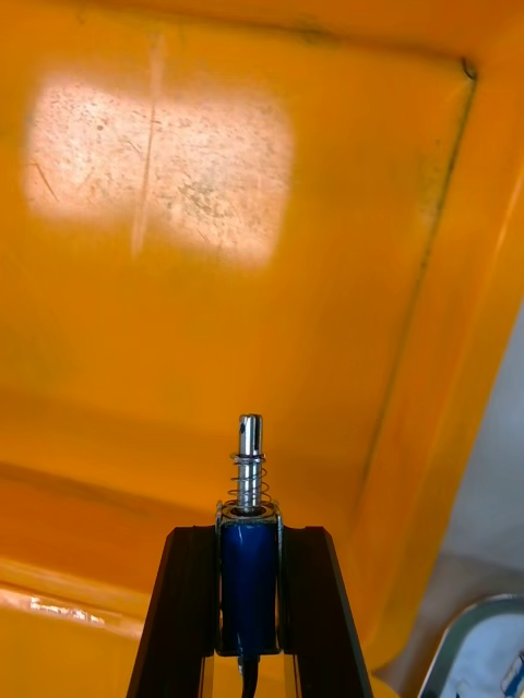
Out of the spot at pixel 264,366 and the spot at pixel 250,432, closest to the camera is the spot at pixel 250,432.
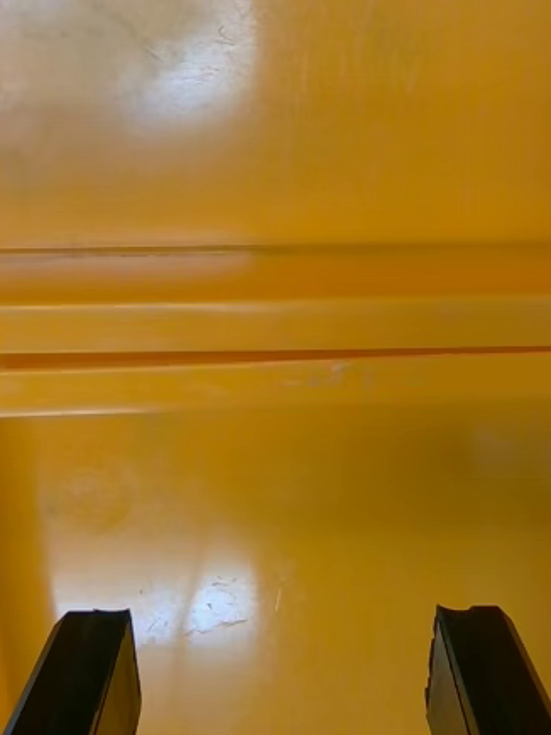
Out of the spot at pixel 205,612 and the spot at pixel 384,286, closest to the camera is the spot at pixel 384,286.
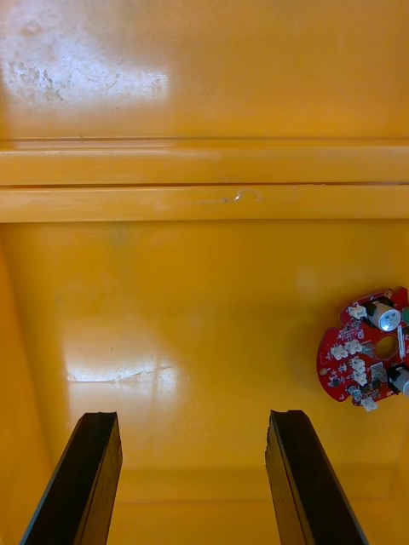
Out of the spot at pixel 247,482 and the spot at pixel 207,368, closest to the camera is the spot at pixel 207,368.
